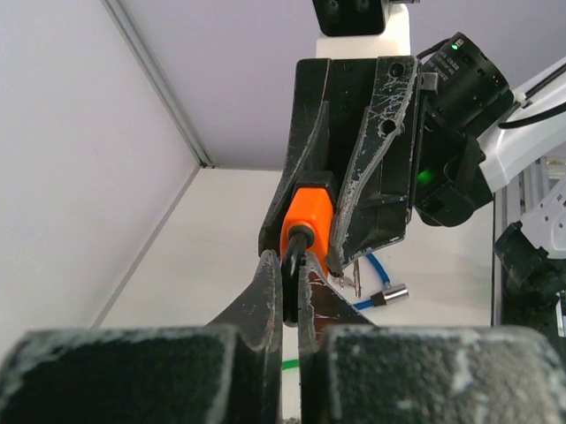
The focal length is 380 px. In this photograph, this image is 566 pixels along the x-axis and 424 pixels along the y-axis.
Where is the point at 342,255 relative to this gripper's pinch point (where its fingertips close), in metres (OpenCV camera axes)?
(0.020, 0.000, 0.006)

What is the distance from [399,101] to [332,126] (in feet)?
0.132

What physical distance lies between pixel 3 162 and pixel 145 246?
1.084 feet

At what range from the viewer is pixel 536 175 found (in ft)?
2.241

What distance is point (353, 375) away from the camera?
0.032 m

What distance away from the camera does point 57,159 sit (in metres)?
0.694

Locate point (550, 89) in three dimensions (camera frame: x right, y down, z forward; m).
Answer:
(0.214, -0.098, 0.292)

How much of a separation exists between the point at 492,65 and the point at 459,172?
0.257 feet

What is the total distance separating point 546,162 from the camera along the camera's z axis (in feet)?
2.277

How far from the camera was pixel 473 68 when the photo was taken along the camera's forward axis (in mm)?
253

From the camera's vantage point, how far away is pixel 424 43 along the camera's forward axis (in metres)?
0.646

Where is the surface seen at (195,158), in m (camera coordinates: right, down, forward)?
(-0.234, -0.143, 1.026)

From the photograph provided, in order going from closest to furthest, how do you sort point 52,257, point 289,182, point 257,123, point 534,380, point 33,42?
point 534,380 < point 289,182 < point 33,42 < point 52,257 < point 257,123

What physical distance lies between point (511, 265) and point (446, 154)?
0.964 feet

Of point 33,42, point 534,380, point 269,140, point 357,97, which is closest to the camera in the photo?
point 534,380

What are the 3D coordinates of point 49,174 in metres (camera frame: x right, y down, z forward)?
(-0.411, -0.066, 0.681)

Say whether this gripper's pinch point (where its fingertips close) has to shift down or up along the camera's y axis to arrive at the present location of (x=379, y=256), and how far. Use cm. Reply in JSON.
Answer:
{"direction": "down", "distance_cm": 6.2}

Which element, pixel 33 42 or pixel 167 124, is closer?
pixel 33 42

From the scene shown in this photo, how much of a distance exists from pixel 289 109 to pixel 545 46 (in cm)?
48.7

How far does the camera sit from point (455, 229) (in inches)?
26.30

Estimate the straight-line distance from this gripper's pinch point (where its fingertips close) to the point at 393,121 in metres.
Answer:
0.084

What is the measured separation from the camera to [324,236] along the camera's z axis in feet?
0.485

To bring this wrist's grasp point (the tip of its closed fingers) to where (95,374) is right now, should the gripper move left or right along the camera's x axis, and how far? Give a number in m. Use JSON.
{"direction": "left", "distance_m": 0.021}

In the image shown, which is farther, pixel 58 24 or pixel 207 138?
pixel 207 138

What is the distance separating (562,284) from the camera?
1.513 feet

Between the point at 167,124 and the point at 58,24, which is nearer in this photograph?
the point at 58,24

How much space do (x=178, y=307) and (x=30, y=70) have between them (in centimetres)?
48.0
